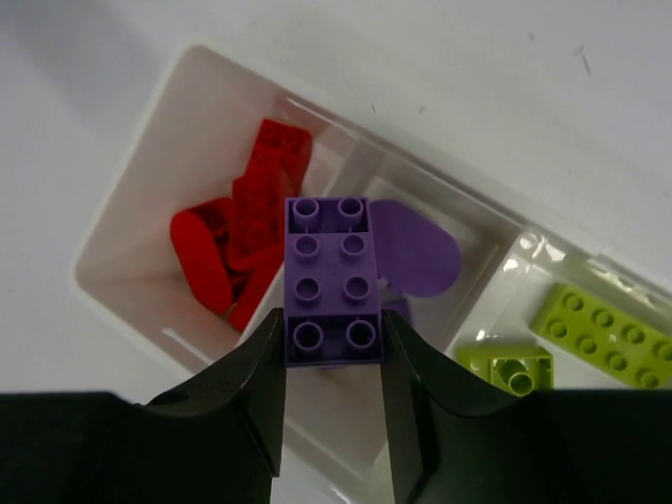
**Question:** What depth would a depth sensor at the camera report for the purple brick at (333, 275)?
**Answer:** 14.1 centimetres.

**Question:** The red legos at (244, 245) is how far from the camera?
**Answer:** That's 21.5 centimetres.

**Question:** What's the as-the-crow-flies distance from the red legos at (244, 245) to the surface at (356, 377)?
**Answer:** Around 11.1 centimetres.

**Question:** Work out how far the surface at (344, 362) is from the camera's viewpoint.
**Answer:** It's about 12.9 centimetres away.

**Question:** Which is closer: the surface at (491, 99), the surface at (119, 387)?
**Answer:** That would be the surface at (491, 99).

